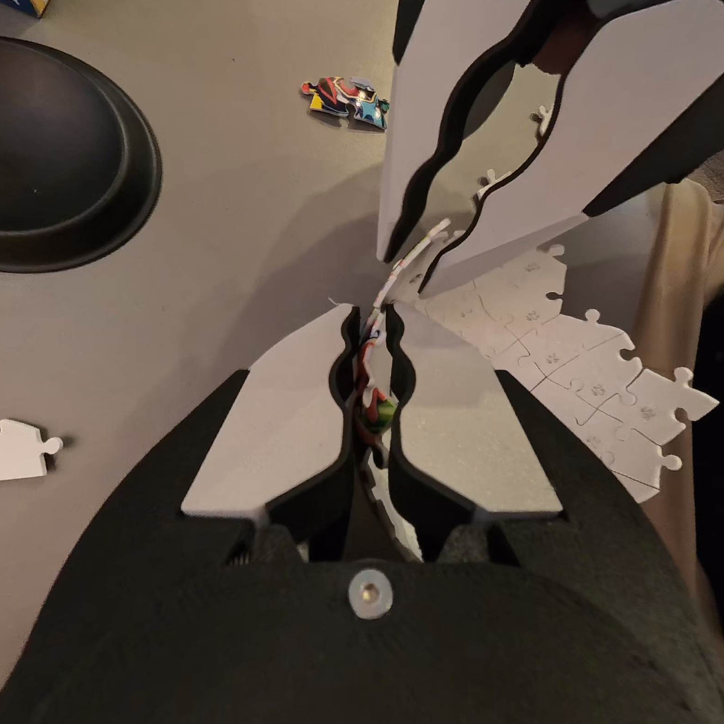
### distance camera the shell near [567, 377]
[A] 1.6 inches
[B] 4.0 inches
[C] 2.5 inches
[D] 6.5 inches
D

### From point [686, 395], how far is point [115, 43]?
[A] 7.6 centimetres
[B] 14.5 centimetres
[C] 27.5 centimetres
C

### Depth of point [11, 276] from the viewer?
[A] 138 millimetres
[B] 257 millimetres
A

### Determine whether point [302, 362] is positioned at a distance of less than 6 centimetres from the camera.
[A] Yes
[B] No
B

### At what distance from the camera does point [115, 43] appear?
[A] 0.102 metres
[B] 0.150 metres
B

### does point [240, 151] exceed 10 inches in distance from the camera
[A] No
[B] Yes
A

